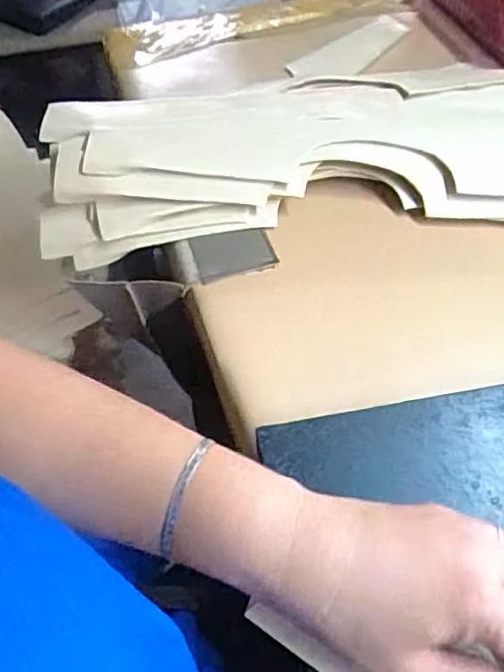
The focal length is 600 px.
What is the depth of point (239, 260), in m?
0.458
